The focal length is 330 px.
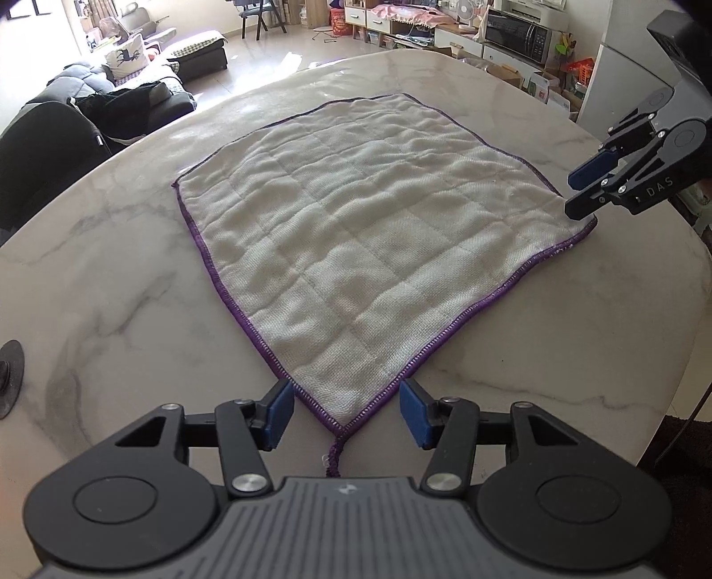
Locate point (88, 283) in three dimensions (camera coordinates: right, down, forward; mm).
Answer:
(-228, -21, 227)

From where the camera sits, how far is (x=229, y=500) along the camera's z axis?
0.055 metres

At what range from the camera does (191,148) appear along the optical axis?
0.314 m

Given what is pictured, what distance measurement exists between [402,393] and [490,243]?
0.138m

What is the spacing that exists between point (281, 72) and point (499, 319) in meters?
2.779

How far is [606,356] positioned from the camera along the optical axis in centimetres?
17.0

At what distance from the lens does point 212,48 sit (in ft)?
6.875

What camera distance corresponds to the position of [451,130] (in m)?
0.299

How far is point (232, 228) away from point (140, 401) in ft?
0.474

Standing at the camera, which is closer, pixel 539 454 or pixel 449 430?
pixel 539 454

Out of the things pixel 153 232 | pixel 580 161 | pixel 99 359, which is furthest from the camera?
pixel 580 161

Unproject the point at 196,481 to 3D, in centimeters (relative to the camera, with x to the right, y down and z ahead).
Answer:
(-3.1, 3.6, 5.6)

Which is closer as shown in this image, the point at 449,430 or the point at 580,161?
the point at 449,430

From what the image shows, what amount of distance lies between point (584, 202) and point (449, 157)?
12.6cm

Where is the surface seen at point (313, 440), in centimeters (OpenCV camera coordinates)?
(-1.7, 7.0, 16.2)

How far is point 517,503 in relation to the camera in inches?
1.90

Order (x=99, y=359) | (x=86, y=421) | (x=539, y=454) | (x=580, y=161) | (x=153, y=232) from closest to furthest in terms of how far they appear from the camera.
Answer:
1. (x=539, y=454)
2. (x=86, y=421)
3. (x=99, y=359)
4. (x=153, y=232)
5. (x=580, y=161)

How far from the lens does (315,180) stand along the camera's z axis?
0.264 meters

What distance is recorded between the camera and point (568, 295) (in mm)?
195

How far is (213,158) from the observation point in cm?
29.6

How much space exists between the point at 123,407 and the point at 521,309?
26.6 cm

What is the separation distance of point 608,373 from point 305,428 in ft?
0.641
